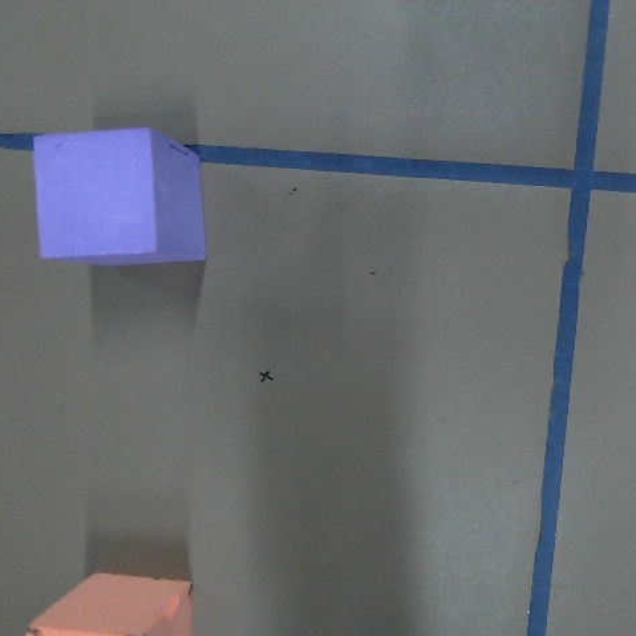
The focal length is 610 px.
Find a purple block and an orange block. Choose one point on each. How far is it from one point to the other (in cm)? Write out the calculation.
Purple block: pixel (117, 194), depth ~ 29.4 cm
Orange block: pixel (112, 607), depth ~ 32.5 cm
Offset across the image ~ 21.4 cm
Depth offset = 32.5 - 29.4 = 3.1 cm
Straight-line distance = sqrt(offset across the image**2 + depth offset**2) = sqrt(21.4**2 + 3.1**2) = 21.6 cm
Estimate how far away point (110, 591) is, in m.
0.343
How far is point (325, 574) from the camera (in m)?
0.353
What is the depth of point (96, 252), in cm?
29.6
